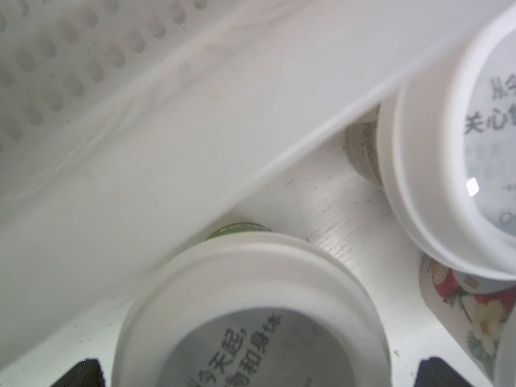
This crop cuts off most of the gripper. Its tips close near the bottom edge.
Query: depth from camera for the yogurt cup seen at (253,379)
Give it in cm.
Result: 8.7 cm
